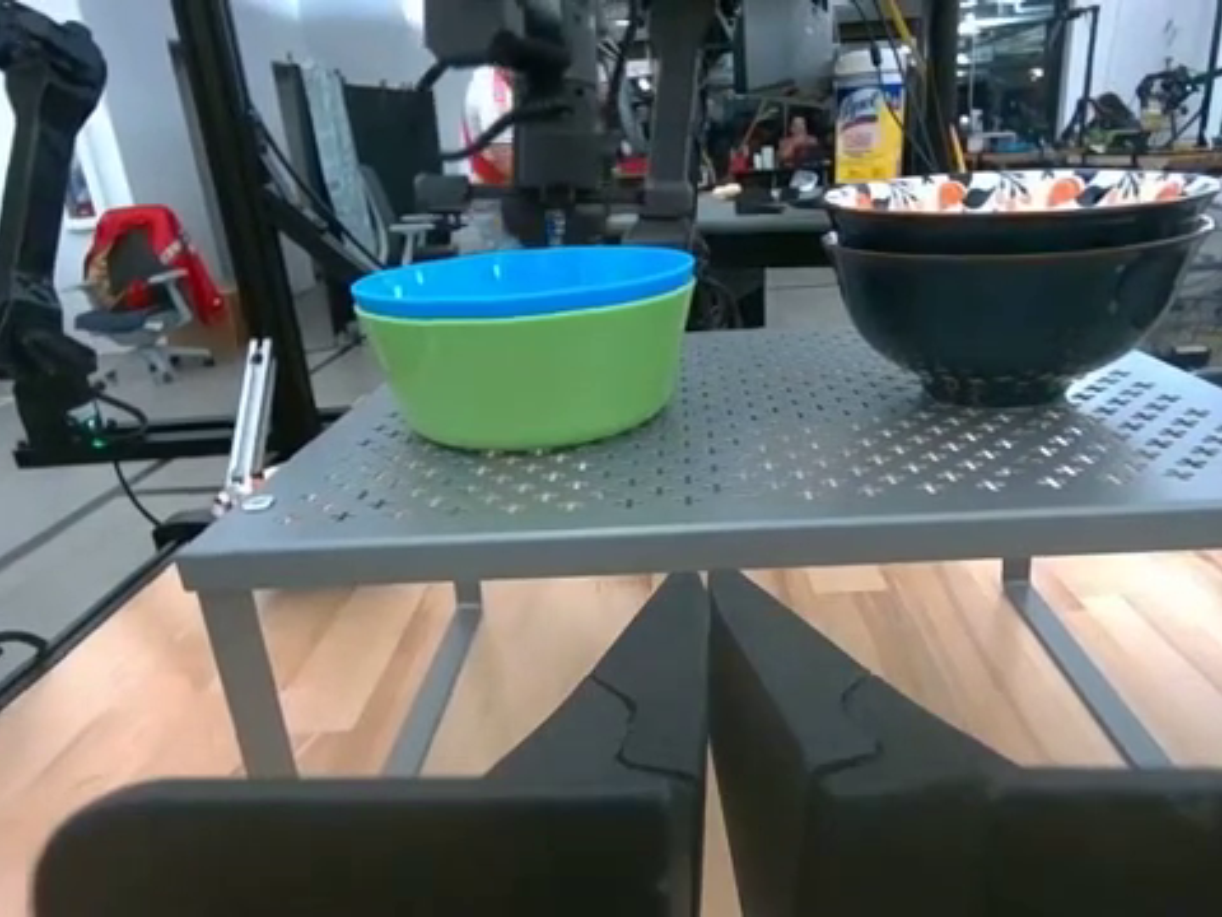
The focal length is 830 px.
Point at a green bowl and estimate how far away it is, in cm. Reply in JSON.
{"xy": [535, 365], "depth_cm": 24.4}
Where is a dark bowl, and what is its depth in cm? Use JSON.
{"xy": [1006, 304], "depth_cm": 22.9}
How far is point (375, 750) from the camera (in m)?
0.370
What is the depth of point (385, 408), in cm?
32.4
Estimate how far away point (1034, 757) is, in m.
0.333
